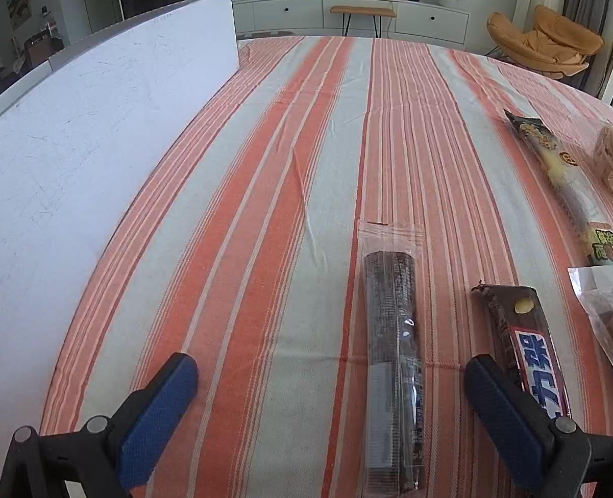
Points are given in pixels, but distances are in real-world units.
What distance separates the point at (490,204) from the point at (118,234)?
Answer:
approximately 218 millimeters
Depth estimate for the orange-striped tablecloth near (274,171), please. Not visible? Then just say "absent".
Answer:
approximately 184 millimeters
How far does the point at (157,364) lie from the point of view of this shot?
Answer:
approximately 113 millimeters
